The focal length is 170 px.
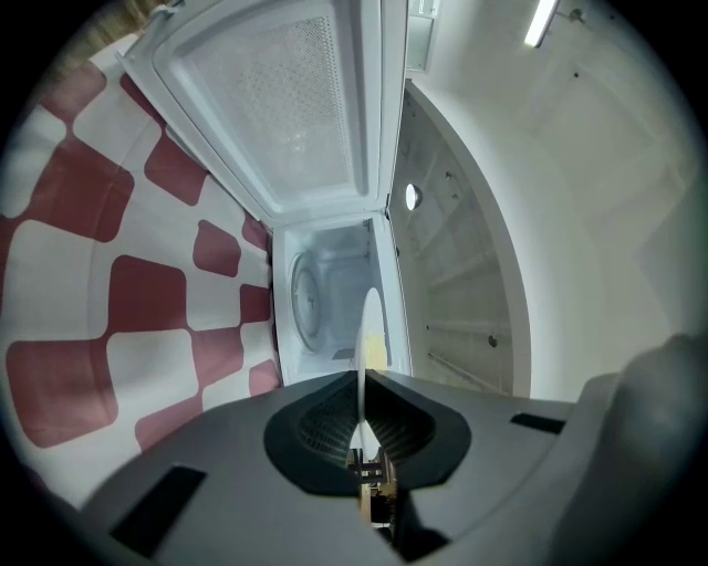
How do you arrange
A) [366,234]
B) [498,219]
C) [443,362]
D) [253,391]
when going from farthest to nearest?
[443,362] → [498,219] → [366,234] → [253,391]

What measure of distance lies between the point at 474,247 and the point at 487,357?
2198mm

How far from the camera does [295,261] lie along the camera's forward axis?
0.350 metres

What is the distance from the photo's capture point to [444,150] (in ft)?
8.774

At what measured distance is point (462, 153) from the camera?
1.274m

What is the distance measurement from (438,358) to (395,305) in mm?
5449

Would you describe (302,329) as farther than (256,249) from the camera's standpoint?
Yes

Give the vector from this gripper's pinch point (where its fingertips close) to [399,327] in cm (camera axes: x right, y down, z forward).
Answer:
(6.7, 1.8, 16.7)

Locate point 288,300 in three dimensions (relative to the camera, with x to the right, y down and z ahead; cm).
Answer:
(-12.8, 2.6, 30.2)

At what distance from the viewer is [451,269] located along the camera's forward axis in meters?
3.701

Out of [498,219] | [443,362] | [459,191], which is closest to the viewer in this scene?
[498,219]

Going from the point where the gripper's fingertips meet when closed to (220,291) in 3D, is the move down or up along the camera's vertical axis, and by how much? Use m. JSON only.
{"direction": "up", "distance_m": 0.047}

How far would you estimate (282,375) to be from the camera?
0.279 metres

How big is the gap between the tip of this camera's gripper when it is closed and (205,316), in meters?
0.199

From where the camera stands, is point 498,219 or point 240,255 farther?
point 498,219

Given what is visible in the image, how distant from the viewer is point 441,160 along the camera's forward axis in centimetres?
287.3

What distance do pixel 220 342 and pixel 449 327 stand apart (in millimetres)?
4762

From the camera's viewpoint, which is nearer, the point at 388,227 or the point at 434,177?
the point at 388,227

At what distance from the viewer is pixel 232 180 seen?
18.5 centimetres

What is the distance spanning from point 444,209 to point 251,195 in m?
4.276

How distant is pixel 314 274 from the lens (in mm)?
480

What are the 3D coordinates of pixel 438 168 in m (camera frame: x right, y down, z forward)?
(1.863, -2.674, 3.096)

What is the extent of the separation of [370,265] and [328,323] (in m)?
0.237

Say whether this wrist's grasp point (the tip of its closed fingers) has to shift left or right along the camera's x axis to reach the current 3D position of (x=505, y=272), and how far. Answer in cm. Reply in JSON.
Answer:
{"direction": "right", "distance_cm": 122.9}

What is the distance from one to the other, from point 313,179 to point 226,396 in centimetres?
32.7

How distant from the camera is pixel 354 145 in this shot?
0.562ft

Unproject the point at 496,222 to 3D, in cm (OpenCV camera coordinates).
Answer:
(119.1, -54.4, 112.8)
